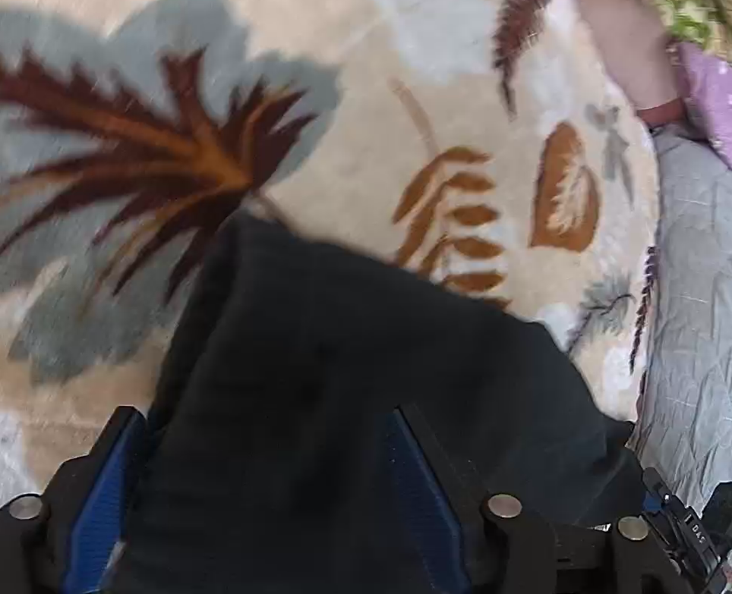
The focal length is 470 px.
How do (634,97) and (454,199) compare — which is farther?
(634,97)

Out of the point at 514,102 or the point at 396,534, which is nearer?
the point at 396,534

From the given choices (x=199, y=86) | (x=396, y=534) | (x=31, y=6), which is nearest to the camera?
(x=31, y=6)

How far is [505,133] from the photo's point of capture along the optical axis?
0.883ft

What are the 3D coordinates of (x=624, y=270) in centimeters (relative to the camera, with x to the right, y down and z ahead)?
(28.3, -2.7, 45.1)

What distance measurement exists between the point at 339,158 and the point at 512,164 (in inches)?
5.71

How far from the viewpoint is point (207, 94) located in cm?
13.6

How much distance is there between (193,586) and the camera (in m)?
0.121

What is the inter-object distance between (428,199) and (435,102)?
0.052 m

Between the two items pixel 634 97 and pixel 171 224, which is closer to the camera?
pixel 171 224

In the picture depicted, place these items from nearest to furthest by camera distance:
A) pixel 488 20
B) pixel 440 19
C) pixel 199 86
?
1. pixel 199 86
2. pixel 440 19
3. pixel 488 20

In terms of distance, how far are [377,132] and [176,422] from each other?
0.457 ft

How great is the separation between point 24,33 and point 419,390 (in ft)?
0.620

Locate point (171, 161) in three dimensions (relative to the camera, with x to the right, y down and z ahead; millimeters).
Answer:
(-57, -42, 128)

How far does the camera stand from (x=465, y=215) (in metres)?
0.237

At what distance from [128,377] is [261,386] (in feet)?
0.131

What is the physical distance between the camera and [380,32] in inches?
7.64

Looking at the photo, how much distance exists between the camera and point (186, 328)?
0.129 m

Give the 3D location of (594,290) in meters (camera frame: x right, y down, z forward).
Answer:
(0.204, -0.005, 0.380)

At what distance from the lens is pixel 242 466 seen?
132mm

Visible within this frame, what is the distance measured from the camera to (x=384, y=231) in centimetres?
19.5

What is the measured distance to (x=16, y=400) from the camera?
9.5cm

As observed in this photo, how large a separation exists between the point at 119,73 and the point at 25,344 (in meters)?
0.084
